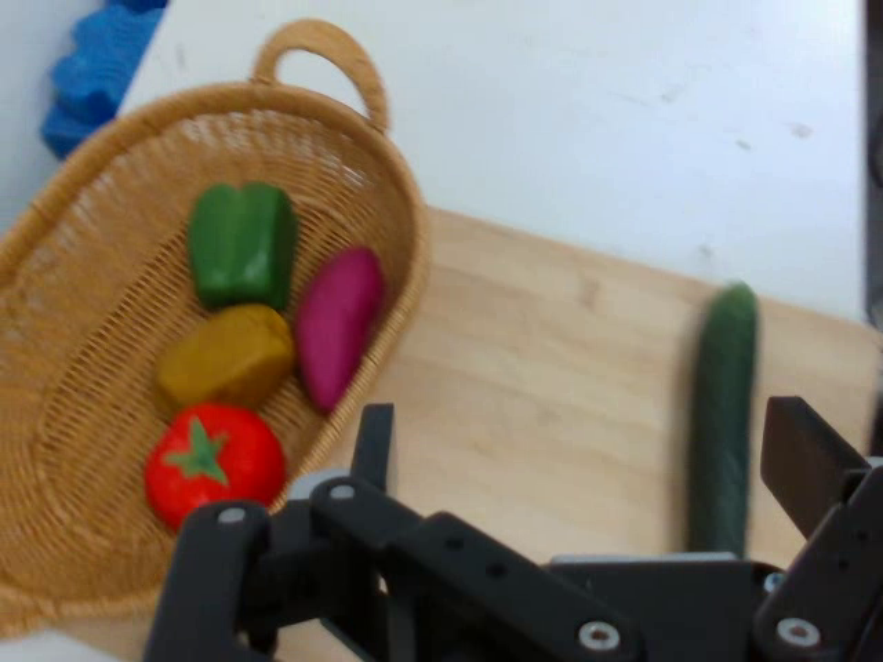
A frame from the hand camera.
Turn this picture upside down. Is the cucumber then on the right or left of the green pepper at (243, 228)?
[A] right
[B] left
B
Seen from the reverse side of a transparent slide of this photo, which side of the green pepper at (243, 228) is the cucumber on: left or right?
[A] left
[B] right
A
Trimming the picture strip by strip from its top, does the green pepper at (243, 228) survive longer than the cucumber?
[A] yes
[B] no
B
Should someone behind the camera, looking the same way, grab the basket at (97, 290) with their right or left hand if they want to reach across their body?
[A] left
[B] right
B
